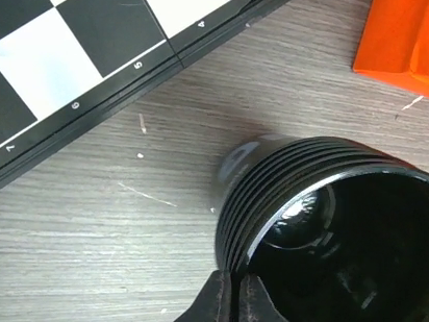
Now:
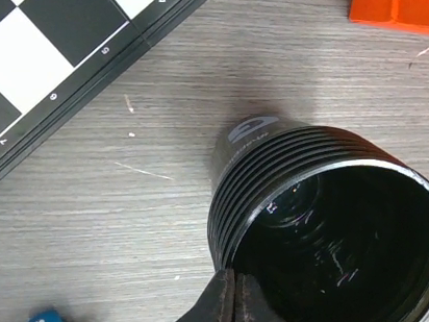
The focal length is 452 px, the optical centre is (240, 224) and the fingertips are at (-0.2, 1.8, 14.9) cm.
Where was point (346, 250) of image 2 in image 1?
[360, 277]
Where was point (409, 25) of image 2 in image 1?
[424, 78]
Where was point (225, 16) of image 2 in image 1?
[247, 50]
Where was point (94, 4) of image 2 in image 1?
[134, 18]
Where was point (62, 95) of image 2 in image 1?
[85, 105]
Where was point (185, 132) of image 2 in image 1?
[194, 159]
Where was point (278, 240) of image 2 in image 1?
[288, 261]
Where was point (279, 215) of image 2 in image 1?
[289, 236]
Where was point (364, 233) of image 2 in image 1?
[382, 258]
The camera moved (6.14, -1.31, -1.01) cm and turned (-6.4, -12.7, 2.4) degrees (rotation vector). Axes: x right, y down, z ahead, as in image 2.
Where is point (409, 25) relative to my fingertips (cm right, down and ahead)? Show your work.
Match in image 1: (424, 78)
Lens distortion: small
Corrected for the turn = (424, 78) rotated by (6.4, 12.7, -2.4) degrees = (559, -16)
Parallax in x = 559 − 409 = 150 px
Pixels from centre = 559 − 240 = 319 px
Depth = (focal length × move right − pixels from centre × move ahead) / parallax = (452 × 6.14 − 319 × (-1.01)) / 150 = (2775.28 − (-322.19)) / 150 = 3097.47 / 150 = 20.6 cm
Right of the camera = (x − centre x) × depth / focal length = (409 − 240) × 20.6 / 452 = 7.7 cm
Down from the camera = (y − centre y) × depth / focal length = (25 − 224) × 20.6 / 452 = -9.1 cm
Offset = (right, down, depth) − fingertips = (7.7, -9.1, 20.6) − (-0.2, 1.8, 14.9) = (7.9, -10.9, 5.7) cm
Between the fingers? no
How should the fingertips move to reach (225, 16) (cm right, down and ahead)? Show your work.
Match in image 1: (247, 50)
Lens distortion: small
Corrected for the turn = (247, 50) rotated by (6.4, 12.7, -2.4) degrees = (343, -19)
Parallax in x = 343 − 225 = 118 px
Pixels from centre = 343 − 240 = 103 px
Depth = (focal length × move right − pixels from centre × move ahead) / parallax = (452 × 6.14 − 103 × (-1.01)) / 118 = (2775.28 − (-104.03)) / 118 = 2879.31 / 118 = 24.4 cm
Right of the camera = (x − centre x) × depth / focal length = (225 − 240) × 24.4 / 452 = -0.8 cm
Down from the camera = (y − centre y) × depth / focal length = (16 − 224) × 24.4 / 452 = -11.2 cm
Offset = (right, down, depth) − fingertips = (-0.8, -11.2, 24.4) − (-0.2, 1.8, 14.9) = (-0.6, -13.0, 9.5) cm
Between the fingers? no
